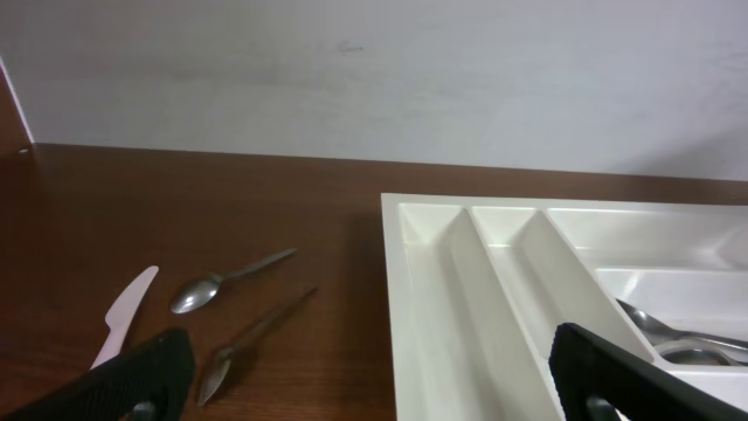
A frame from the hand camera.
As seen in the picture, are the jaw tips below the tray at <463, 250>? Yes.
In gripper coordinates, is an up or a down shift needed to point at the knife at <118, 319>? For pointing at the knife at <118, 319>, the required vertical shift in the end effector's frame is down.
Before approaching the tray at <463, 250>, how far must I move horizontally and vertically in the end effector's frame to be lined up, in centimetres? The alignment correction needed for the tray at <463, 250> in the gripper's frame is 9.2 centimetres to the right and 14.0 centimetres down.
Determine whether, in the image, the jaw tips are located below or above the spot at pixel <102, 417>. In the image, the jaw tips are above the spot at pixel <102, 417>.
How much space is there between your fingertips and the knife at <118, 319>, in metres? It's 0.306 metres.
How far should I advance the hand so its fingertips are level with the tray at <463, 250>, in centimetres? Still 26.9 centimetres.
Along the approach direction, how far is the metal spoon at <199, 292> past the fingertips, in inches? 7.5 inches from the fingertips.
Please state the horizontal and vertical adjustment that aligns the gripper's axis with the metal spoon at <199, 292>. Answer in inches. It's 6.0 inches to the left and 5.3 inches down.
